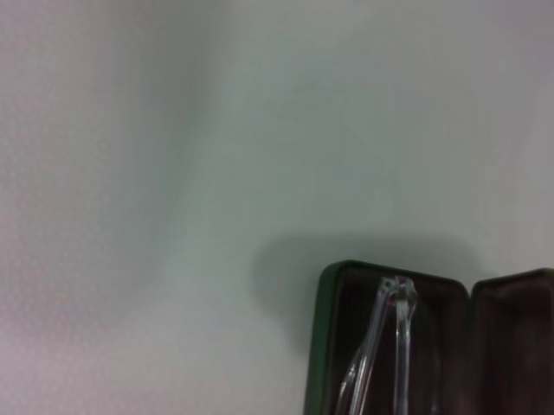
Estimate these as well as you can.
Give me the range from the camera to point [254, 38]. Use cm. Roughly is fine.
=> About 25 cm
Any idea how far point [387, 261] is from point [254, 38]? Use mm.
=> About 124 mm
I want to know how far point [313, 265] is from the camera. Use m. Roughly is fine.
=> About 0.24 m
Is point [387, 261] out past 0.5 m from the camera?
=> No
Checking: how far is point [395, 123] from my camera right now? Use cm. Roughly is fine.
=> About 27 cm
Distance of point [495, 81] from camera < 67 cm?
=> Yes
